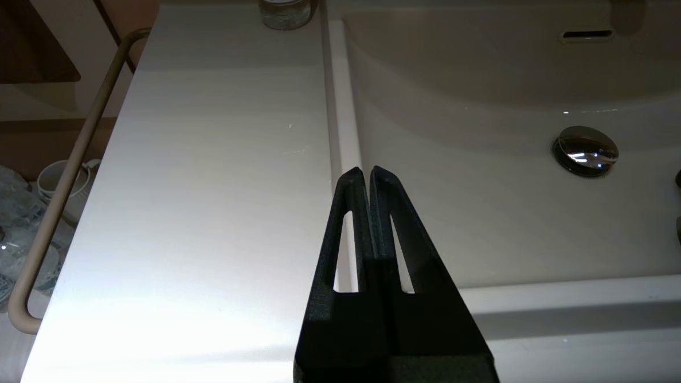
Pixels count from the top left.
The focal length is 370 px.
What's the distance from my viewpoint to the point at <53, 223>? It's about 0.318 meters away.
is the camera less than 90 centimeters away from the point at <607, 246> yes
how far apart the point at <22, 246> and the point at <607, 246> Around 0.805 meters, point to point.
